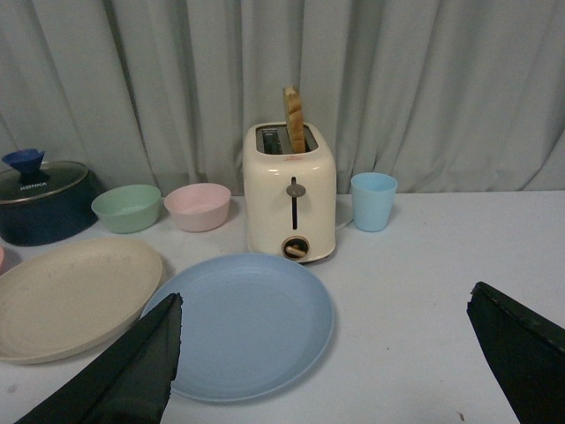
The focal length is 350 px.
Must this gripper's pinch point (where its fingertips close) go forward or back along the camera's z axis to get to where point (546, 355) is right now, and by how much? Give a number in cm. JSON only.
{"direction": "back", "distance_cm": 2.7}

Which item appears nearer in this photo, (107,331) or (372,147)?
(107,331)

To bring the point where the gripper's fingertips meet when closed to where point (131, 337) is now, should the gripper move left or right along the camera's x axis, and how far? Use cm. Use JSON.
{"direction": "left", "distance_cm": 4.2}

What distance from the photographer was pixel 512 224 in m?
0.62

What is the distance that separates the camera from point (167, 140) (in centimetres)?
65.4

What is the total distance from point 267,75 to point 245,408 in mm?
492

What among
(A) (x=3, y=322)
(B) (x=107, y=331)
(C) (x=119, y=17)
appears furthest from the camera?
(C) (x=119, y=17)

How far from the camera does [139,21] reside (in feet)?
1.80

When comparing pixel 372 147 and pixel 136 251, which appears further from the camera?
pixel 372 147

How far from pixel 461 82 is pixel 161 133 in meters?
0.54

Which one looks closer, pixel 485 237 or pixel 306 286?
pixel 306 286

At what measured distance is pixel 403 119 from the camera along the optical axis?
0.62 meters

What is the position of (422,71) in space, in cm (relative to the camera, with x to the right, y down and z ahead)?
(23.3, -24.2, 58.3)

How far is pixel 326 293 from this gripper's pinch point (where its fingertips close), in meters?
0.35

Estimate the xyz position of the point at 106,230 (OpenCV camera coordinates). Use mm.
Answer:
(-317, 26, 629)

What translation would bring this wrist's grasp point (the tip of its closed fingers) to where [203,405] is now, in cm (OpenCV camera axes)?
(-8.6, 16.5, 24.5)

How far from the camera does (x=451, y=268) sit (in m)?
0.52

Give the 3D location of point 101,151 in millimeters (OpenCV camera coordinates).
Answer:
(-343, -123, 662)

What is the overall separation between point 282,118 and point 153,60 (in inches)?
9.31

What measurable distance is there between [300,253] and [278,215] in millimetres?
66

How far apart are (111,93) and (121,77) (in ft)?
0.10

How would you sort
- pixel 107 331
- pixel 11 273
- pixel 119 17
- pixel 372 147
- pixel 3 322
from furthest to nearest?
pixel 372 147 → pixel 119 17 → pixel 11 273 → pixel 3 322 → pixel 107 331

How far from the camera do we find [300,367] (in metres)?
0.36

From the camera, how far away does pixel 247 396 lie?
338mm

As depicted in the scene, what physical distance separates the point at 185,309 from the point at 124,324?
0.238 ft

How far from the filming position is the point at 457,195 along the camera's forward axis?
711 millimetres

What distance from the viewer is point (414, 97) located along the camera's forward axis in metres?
0.60
